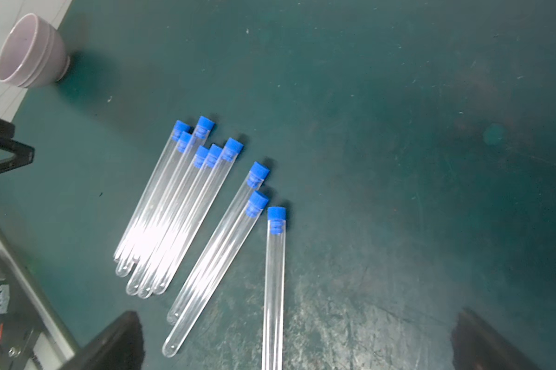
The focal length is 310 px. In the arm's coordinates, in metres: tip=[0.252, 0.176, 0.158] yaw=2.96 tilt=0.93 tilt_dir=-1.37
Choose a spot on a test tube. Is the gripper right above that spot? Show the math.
Test tube: at (247, 218)
Where the gripper would land: (387, 305)
Offset right in the image ≈ -0.119 m
Offset up in the image ≈ 0.065 m
Image right, in the arm's axes = (cos(yaw), sin(yaw)) = (cos(2.96), sin(2.96)) = (-0.984, 0.181)
Image up, in the arm's axes = (-sin(yaw), cos(yaw)) = (-0.181, -0.984)
Move = offset right * image right + offset up * image up = -0.119 * (-0.984, 0.181) + 0.065 * (-0.181, -0.984) = (0.105, -0.085) m
New position = tip + move = (0.252, 0.176) + (0.105, -0.085) = (0.357, 0.091) m
Length of the move = sqrt(0.105^2 + (-0.085)^2) = 0.135 m
Lined up (within 0.02 m)? 0.135 >= 0.02, so no
